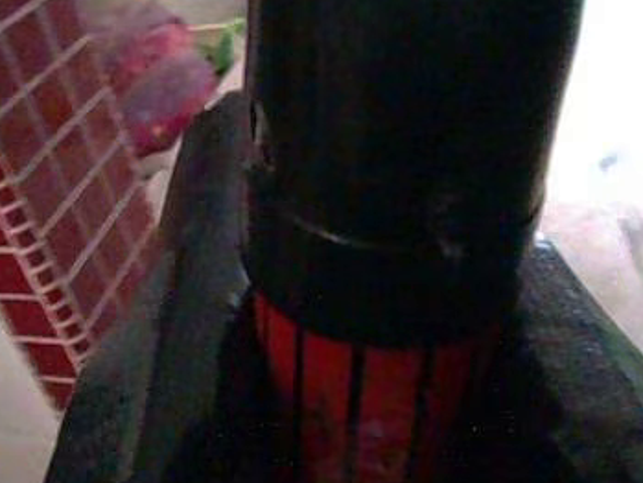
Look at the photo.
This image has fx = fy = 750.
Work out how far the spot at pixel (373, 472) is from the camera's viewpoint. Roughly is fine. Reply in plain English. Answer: Its depth is about 0.07 m.
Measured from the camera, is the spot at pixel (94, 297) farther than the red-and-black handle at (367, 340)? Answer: Yes.
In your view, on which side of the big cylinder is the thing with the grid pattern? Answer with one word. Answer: Left
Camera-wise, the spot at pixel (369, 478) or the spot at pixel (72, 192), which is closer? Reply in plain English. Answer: The spot at pixel (369, 478), it seems.
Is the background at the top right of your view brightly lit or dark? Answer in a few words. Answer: Brightly lit
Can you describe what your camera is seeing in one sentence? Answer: A large black cylinder with a red, black-striped section below it fills the middle of the view between dark angled parts, with a dark red grid-patterned thing and some blurry reddish shapes at the left.
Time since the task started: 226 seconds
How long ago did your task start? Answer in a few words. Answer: 226 seconds ago
